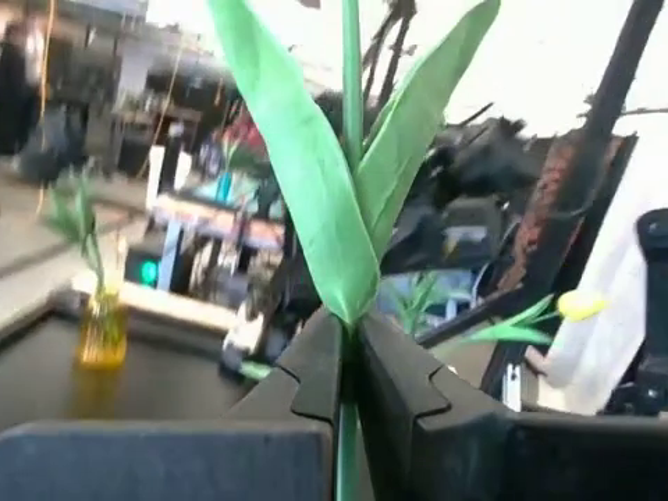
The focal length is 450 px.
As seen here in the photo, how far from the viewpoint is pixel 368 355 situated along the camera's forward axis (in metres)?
0.08

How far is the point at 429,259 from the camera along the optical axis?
0.41m

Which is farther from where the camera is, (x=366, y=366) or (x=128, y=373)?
(x=128, y=373)

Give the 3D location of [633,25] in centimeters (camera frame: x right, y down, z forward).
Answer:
(39.3, -29.5, 61.4)

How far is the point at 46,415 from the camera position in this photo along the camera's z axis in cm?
49.0

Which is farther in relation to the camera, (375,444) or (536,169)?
(536,169)

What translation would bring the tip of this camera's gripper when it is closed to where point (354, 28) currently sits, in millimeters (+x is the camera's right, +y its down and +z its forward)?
(2, -75, 2)

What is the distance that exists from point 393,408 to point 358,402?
22 millimetres

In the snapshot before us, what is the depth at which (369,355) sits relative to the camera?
8.2cm

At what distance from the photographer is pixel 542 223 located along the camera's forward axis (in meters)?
0.68

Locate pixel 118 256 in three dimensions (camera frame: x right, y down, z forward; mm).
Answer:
(-1652, 48, 3359)

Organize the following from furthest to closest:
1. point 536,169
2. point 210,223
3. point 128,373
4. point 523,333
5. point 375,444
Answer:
point 210,223 > point 128,373 > point 523,333 > point 536,169 > point 375,444

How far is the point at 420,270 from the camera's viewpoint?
1.353 feet

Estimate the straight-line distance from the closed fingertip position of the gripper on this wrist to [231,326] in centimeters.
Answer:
72.5

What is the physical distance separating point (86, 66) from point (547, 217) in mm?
5182

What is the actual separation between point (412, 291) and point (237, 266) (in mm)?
2528

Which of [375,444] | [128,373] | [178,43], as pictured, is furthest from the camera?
[178,43]

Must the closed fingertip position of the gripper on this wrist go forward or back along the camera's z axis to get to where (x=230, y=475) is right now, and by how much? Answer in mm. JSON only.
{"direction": "back", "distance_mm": 76}

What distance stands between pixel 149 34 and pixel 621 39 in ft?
16.18

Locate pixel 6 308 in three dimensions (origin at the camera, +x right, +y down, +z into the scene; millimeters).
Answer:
(-1709, 301, 2228)

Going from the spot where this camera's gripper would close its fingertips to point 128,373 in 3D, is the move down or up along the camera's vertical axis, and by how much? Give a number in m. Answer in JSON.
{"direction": "down", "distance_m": 0.152}

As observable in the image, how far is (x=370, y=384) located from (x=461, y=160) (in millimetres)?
409

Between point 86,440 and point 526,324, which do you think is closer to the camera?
point 86,440

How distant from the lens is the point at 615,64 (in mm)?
624

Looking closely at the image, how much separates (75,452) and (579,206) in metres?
0.73

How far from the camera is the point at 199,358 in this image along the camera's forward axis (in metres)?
0.70

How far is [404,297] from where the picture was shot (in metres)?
0.54
